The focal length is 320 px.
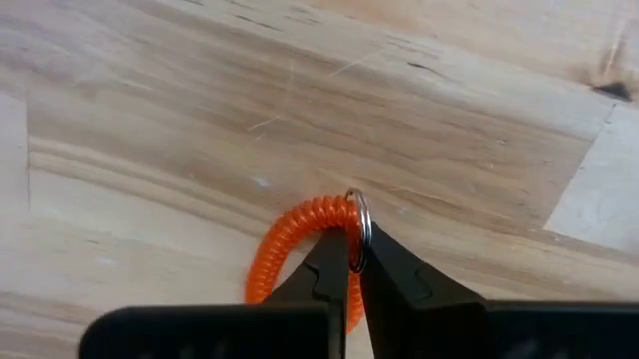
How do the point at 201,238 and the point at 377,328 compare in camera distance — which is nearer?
the point at 377,328

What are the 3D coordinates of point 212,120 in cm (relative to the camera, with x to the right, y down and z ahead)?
(-3.0, -1.7, 9.0)

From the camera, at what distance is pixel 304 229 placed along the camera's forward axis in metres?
0.096

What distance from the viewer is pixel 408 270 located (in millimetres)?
73

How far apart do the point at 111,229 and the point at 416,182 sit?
0.314ft

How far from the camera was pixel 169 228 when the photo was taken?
0.101 m

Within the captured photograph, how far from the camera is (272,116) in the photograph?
0.292 feet

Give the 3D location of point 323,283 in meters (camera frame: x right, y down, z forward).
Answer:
(0.000, 0.021, 0.066)

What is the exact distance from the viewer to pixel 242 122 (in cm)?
9.0

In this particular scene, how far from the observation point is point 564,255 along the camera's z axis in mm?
104

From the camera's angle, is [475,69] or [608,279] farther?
[608,279]

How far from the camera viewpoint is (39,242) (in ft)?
0.340

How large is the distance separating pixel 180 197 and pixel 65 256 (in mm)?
46

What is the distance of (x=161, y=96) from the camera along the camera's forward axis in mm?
87

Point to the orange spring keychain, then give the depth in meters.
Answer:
[295, 250], 0.100 meters

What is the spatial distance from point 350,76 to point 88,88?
71 mm
